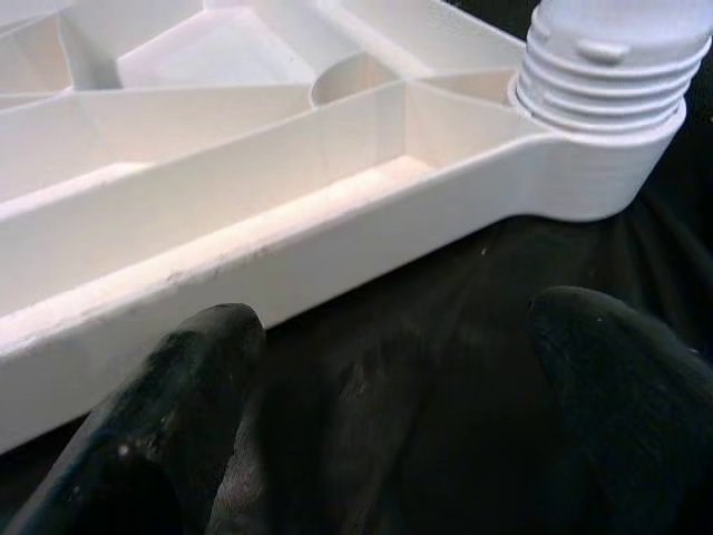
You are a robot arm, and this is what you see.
[INFO] depth to the threaded socket located at <607, 78> (cm): 13.0
[INFO] point <562, 119> behind point <623, 404> (depth) (cm): 7.6
[INFO] sensor-to-point <630, 315> distance (cm): 7.6
